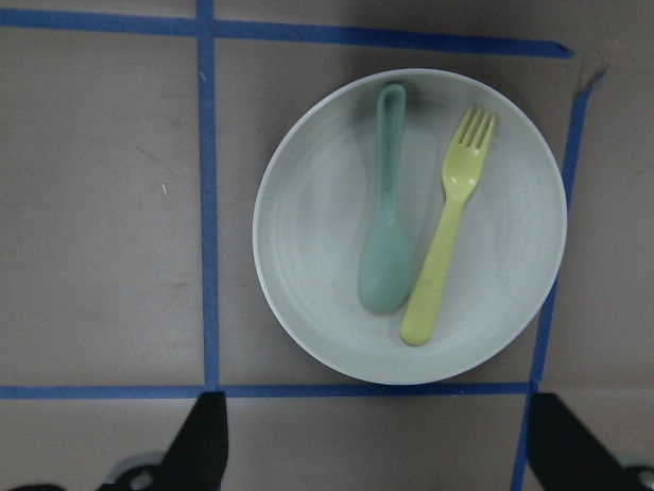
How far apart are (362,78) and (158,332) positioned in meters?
0.215

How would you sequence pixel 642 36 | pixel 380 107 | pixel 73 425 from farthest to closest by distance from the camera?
pixel 73 425 > pixel 642 36 > pixel 380 107

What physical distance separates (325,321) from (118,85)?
20.3 cm

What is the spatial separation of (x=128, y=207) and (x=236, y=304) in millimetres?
95

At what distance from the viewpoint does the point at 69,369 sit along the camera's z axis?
0.338 metres

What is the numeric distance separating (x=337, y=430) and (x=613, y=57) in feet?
1.066

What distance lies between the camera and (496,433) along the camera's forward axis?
0.387 meters

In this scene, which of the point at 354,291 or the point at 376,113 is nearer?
the point at 376,113

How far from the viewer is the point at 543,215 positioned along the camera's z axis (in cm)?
33.6

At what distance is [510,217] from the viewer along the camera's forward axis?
344mm

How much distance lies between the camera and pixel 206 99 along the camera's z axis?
304 millimetres

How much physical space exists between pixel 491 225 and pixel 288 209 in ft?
0.466

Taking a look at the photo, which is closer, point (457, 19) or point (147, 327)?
point (457, 19)

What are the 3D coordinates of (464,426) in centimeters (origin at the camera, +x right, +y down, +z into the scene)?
(10.7, 14.1, 38.3)

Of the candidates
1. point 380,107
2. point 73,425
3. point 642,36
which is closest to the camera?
point 380,107

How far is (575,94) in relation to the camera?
1.074 feet

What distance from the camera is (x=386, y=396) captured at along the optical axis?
1.215 feet

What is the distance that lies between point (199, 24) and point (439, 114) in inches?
6.26

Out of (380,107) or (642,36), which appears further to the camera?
(642,36)

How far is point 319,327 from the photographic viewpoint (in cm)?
35.0

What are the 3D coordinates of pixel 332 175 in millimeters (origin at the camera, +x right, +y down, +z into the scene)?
(4, -46, 324)

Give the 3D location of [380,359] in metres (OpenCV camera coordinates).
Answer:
(0.039, 0.083, 0.359)

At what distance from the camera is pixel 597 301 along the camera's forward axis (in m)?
0.368
